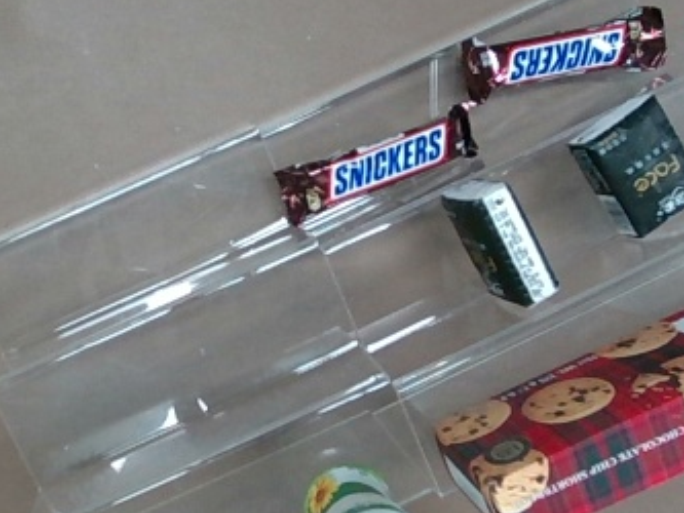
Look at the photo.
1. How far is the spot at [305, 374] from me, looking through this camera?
approximately 0.572 m
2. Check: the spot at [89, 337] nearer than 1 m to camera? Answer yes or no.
yes
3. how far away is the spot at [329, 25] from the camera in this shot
approximately 0.572 m
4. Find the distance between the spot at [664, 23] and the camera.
approximately 0.586 m
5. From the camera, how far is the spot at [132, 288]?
approximately 0.561 m
